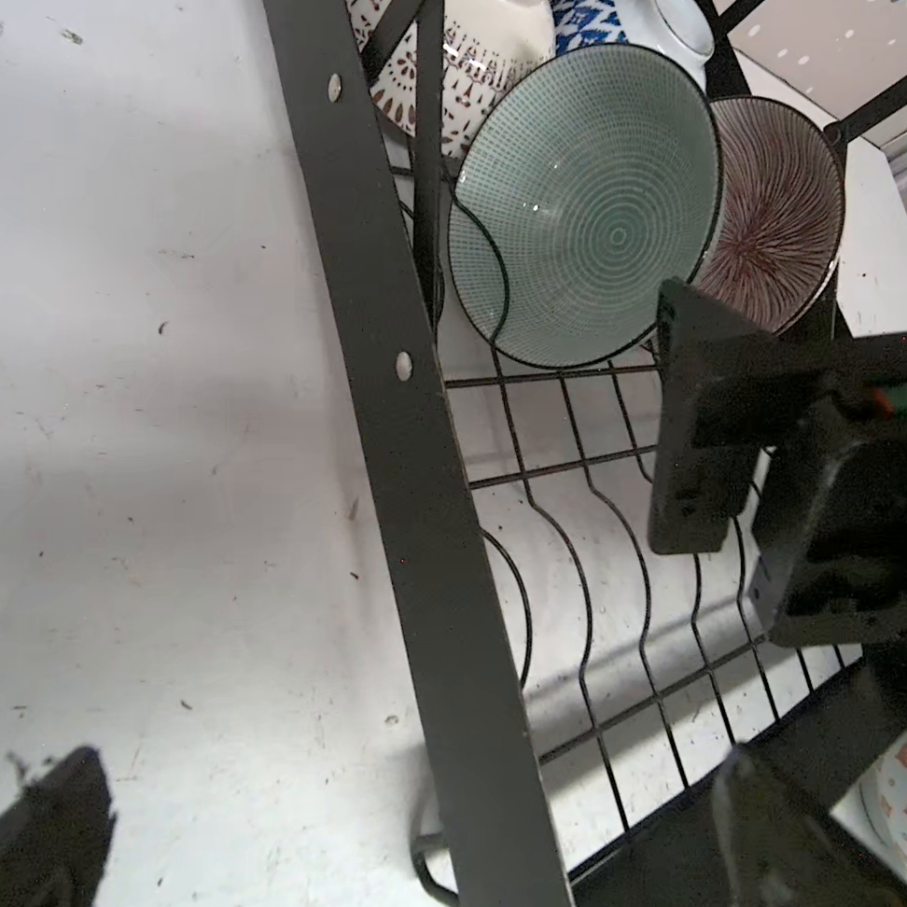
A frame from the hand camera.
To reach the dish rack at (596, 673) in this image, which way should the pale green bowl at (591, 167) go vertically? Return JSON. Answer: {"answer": "down"}
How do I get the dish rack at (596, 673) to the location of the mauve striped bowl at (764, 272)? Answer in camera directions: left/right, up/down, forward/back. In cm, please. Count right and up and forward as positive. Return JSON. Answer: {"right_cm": 10.1, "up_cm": 16.6, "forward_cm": 5.7}
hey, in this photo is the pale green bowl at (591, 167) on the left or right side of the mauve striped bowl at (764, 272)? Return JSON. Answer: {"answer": "left"}
